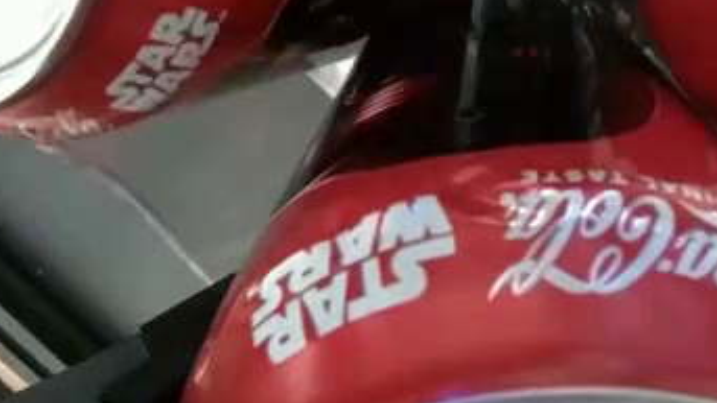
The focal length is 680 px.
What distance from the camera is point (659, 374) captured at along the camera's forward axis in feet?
0.168

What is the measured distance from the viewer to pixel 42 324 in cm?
24.4

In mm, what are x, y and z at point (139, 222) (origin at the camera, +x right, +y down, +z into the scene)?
(-67, 6, 221)

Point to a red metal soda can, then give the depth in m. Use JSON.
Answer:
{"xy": [532, 343], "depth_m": 0.054}

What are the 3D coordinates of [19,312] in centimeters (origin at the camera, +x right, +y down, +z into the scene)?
(-11.1, 3.6, 24.1)

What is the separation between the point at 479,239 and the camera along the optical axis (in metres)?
0.061

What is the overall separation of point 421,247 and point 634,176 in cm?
2.2

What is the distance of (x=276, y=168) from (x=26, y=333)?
0.109m

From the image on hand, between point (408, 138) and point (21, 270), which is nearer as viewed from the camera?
point (408, 138)

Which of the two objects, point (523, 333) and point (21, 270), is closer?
point (523, 333)

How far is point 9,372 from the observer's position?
24.9cm

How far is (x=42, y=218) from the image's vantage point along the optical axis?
231mm

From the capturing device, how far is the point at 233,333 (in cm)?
6.7

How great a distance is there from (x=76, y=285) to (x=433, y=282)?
20.6cm

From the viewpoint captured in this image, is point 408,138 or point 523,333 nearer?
point 523,333

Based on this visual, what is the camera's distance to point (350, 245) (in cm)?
6.6

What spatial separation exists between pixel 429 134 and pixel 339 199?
0.013m

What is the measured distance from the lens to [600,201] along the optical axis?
0.061 m
